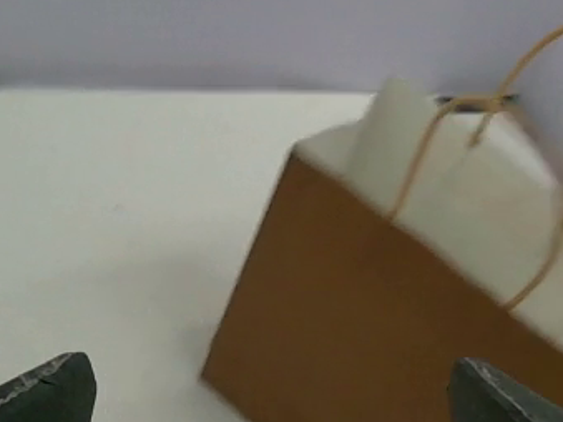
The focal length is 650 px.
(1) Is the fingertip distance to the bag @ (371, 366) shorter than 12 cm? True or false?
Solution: false
